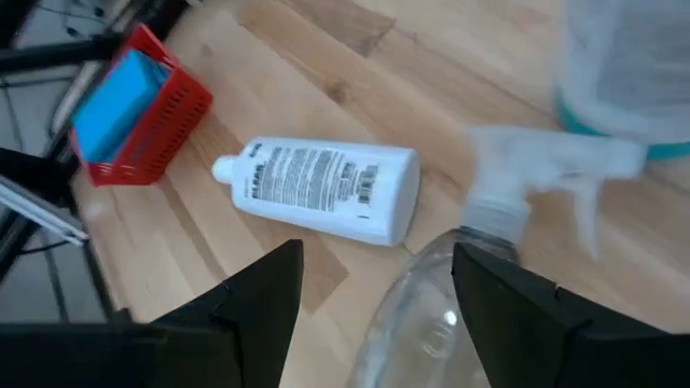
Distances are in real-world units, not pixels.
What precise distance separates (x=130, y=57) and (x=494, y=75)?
1.096 feet

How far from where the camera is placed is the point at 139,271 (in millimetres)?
375

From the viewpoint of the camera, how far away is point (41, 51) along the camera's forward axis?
393 millimetres

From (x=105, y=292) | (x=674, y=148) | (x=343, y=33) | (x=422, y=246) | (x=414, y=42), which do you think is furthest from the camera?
(x=105, y=292)

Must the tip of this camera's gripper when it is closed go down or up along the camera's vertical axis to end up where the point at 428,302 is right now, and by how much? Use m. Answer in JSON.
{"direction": "down", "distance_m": 0.033}

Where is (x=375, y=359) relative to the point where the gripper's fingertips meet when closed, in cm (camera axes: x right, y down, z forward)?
(0.5, 6.3, 6.5)

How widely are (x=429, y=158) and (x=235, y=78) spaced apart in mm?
236

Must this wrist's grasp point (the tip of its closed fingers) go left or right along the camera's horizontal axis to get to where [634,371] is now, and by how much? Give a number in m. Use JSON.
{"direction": "right", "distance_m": 0.028}

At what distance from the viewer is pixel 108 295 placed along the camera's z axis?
0.392m

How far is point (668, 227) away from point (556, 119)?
0.081 m

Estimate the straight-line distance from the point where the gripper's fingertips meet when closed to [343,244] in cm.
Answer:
15.7

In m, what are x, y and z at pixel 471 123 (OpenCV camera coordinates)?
(0.086, -0.050, 0.238)

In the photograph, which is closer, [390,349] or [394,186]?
[390,349]

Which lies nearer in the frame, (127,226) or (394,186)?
(394,186)

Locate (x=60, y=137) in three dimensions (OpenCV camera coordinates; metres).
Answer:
(-0.409, -0.085, 0.500)

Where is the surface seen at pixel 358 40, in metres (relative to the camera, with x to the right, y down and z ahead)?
(0.012, -0.134, 0.301)

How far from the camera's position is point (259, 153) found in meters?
0.283

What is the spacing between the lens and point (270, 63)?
0.349 meters

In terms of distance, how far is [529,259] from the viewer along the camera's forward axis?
20.4 centimetres

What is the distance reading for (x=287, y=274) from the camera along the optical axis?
0.087 metres

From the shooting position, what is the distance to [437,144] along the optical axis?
24.6 cm

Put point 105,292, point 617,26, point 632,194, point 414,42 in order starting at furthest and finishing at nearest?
1. point 105,292
2. point 414,42
3. point 632,194
4. point 617,26

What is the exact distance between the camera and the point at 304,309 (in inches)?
10.56

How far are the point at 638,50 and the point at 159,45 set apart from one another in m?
0.379

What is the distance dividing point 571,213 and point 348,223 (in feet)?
0.431

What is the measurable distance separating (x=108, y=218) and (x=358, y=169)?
14.26 inches
